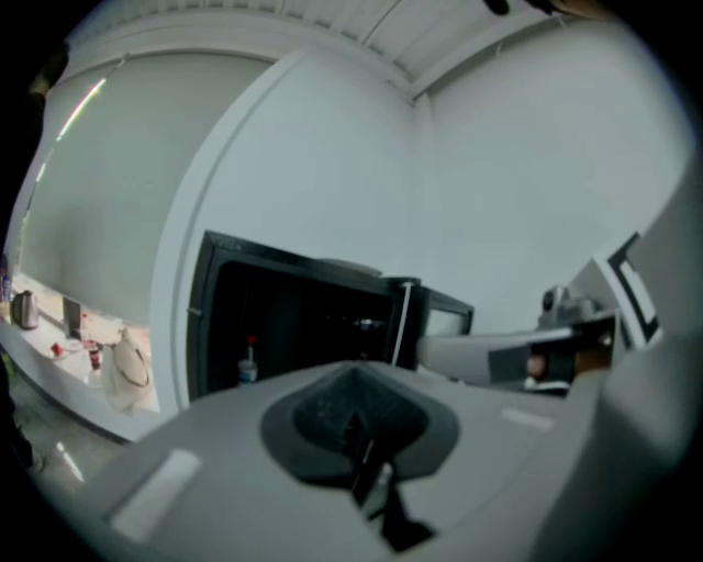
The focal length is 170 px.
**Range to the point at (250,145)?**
I'd estimate 0.480 m.

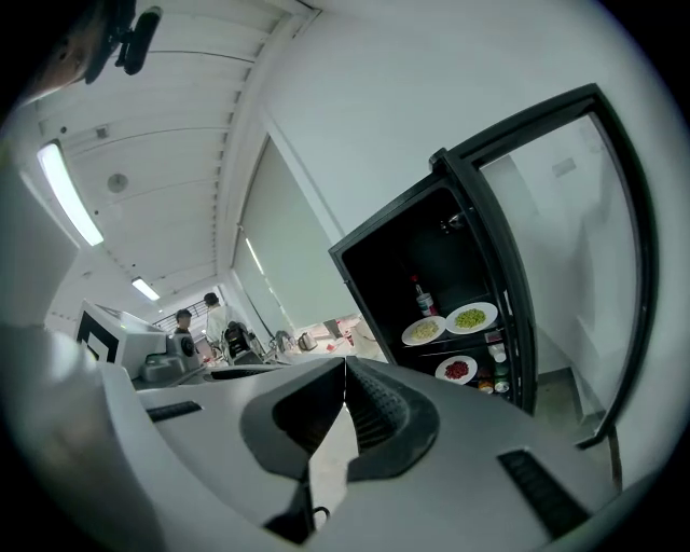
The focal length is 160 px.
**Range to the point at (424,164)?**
I'd estimate 0.516 m.

